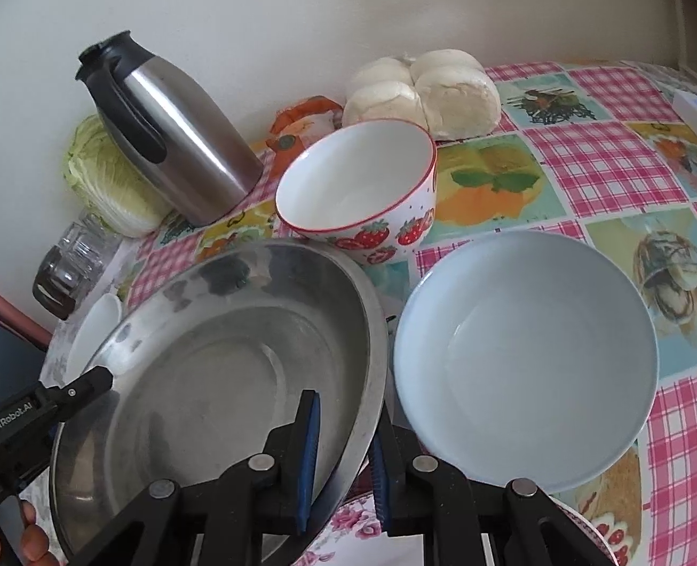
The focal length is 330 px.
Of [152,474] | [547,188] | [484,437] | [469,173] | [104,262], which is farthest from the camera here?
[104,262]

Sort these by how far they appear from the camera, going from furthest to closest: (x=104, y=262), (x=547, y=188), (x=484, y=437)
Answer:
(x=104, y=262), (x=547, y=188), (x=484, y=437)

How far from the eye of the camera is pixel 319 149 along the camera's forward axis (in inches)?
9.61

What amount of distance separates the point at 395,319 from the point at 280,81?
0.416m

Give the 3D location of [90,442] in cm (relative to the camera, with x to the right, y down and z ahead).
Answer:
(-17.7, 10.5, 15.2)

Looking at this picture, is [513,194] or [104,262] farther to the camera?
[104,262]

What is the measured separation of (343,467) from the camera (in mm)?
89

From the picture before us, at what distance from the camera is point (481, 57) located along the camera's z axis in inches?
14.53

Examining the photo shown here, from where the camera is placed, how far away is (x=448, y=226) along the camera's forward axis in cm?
22.9

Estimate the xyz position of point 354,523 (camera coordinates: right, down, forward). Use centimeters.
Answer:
(0.4, 11.4, 12.6)

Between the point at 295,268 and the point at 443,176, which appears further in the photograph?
the point at 443,176

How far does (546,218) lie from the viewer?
199mm

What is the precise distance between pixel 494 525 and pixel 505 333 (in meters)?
0.102

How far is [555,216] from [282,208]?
19.1 centimetres

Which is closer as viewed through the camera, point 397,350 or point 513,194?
point 397,350

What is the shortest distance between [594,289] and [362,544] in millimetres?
167

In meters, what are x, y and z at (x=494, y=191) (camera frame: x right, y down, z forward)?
(0.112, -0.073, 0.229)

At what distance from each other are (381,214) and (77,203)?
0.767 metres

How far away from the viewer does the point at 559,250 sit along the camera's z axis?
0.433ft

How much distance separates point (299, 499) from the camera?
6.4cm

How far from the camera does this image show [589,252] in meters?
0.121

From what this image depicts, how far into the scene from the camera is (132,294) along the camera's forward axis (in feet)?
1.217

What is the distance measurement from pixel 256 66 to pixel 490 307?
0.465 meters
